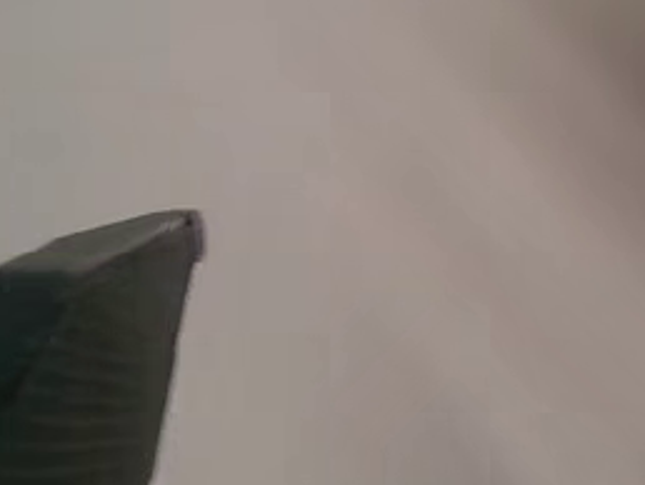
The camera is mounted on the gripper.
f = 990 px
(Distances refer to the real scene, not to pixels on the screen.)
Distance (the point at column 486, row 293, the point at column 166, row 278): 3.4 inches
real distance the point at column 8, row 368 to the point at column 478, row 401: 4.0 inches
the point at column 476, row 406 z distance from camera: 6.1 inches
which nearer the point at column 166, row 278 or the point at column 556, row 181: the point at column 166, row 278
